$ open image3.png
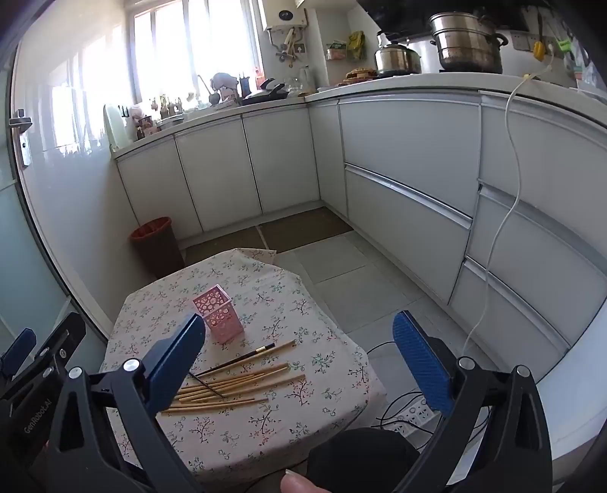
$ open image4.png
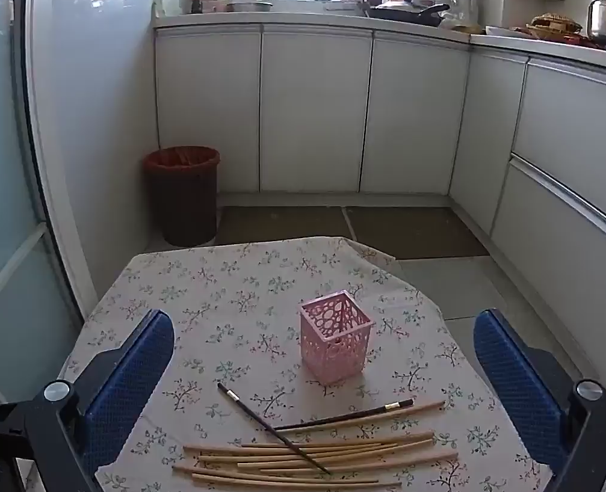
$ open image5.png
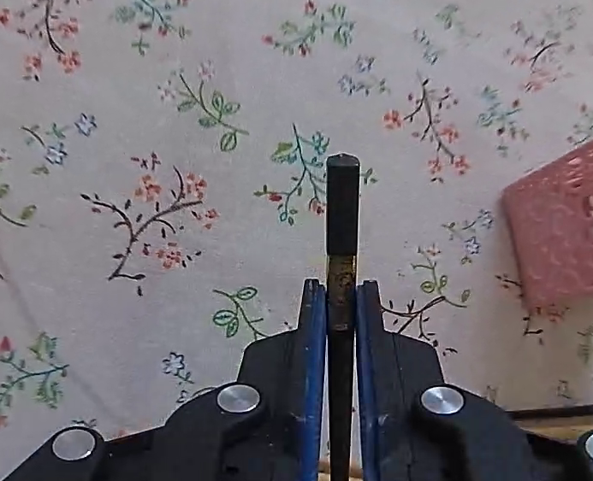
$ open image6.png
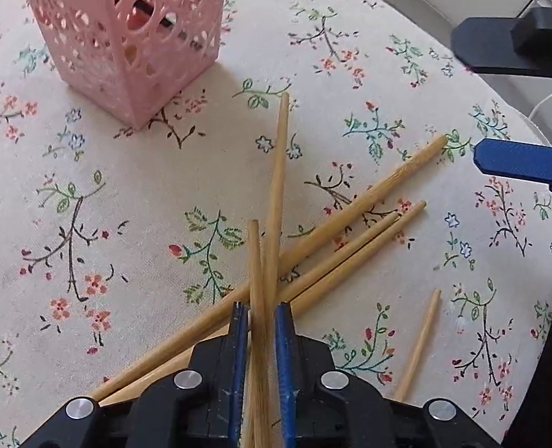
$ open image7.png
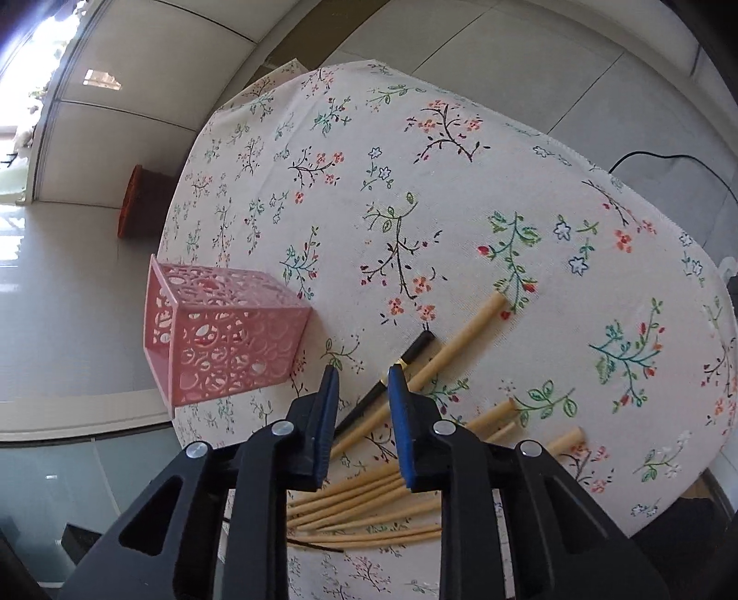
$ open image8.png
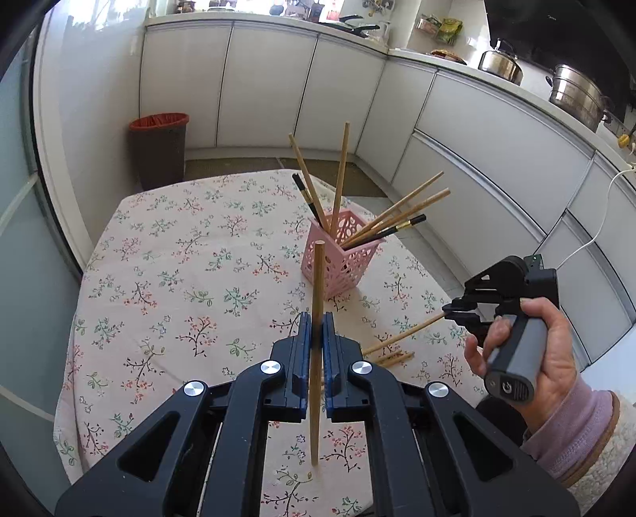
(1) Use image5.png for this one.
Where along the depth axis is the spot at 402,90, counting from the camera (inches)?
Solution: 10.6 inches
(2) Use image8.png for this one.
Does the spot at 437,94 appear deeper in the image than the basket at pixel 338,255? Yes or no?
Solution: Yes
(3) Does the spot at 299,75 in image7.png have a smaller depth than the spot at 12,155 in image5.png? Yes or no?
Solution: No
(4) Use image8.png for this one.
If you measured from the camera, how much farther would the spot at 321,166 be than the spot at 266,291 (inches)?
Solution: 38.1 inches
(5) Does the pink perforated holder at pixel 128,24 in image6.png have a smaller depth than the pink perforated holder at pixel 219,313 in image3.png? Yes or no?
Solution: Yes
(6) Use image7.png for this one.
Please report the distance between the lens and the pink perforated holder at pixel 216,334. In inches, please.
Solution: 5.7 inches
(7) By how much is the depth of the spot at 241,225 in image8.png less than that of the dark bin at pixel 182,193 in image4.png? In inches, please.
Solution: 28.8 inches
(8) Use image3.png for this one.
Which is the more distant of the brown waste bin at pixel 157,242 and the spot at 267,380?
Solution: The brown waste bin at pixel 157,242
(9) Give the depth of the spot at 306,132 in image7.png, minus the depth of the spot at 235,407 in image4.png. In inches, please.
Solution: -9.9 inches
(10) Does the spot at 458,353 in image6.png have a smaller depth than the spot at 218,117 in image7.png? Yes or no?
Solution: Yes
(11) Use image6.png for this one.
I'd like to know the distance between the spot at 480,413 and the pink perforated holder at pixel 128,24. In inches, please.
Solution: 9.8 inches
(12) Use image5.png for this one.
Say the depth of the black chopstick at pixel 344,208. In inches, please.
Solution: 4.0 inches
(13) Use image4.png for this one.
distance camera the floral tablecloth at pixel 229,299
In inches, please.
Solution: 25.7 inches
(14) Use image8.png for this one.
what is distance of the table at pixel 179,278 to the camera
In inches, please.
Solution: 12.5 inches
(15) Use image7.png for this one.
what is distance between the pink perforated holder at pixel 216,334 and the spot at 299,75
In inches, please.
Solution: 16.7 inches
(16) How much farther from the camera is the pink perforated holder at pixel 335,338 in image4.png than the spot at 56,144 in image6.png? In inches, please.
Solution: 11.7 inches
